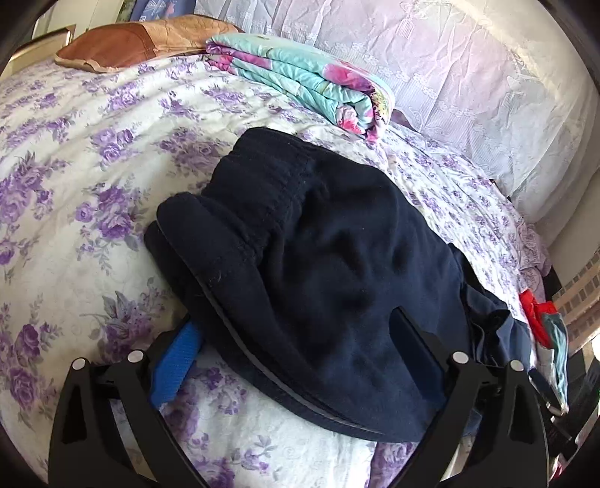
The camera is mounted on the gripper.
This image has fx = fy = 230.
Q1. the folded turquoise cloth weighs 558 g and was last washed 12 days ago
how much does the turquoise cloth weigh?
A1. it weighs 558 g

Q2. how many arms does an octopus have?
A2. an octopus has eight arms.

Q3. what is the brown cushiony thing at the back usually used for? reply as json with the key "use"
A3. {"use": "resting your head on"}

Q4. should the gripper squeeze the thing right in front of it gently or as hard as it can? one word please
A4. gently

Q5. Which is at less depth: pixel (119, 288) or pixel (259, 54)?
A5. pixel (119, 288)

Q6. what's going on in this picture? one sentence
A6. a black gripper is reaching toward a dark navy garment that looks like pants, lying on a bed with a purple floral sheet, with a folded turquoise cloth and a brown pillow behind it.

